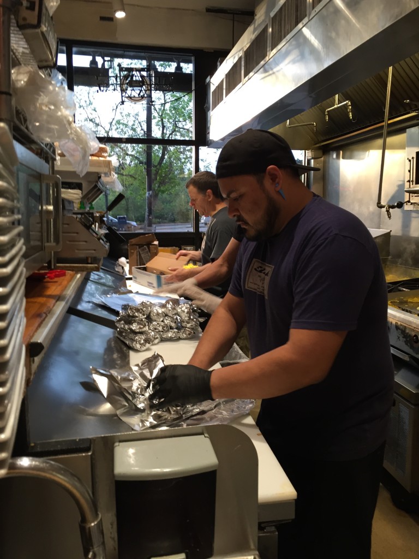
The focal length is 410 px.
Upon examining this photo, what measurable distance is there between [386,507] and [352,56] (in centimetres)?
230

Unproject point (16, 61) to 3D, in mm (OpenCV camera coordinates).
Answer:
(-503, -569, 1074)

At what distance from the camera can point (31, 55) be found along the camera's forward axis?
1.09 meters

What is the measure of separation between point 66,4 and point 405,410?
5494 mm

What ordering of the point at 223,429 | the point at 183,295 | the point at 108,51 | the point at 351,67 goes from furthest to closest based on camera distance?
the point at 108,51
the point at 183,295
the point at 351,67
the point at 223,429

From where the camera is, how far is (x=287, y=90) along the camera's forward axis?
2527 millimetres

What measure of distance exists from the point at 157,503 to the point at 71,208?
1.54 meters

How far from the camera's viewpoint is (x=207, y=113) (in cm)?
545

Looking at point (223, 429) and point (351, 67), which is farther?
point (351, 67)

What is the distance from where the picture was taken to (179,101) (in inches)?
218

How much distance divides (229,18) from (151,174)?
7.14 feet

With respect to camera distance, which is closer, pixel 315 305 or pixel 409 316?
pixel 315 305

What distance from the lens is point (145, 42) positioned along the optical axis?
5.20 m

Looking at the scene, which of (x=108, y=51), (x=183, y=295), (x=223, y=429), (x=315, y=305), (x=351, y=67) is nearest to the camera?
(x=223, y=429)

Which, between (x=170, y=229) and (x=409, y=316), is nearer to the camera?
(x=409, y=316)

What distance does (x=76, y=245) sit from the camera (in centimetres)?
166

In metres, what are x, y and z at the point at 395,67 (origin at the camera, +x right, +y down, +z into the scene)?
(1.20, -1.37, 2.66)

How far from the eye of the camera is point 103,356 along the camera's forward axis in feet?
5.27

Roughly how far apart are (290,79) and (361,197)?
5.08ft

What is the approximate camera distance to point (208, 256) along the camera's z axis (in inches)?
120

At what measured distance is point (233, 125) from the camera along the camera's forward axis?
373 centimetres

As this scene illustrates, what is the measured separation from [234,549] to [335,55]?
6.82ft

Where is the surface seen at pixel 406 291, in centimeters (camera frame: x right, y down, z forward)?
(121, 8, 254)
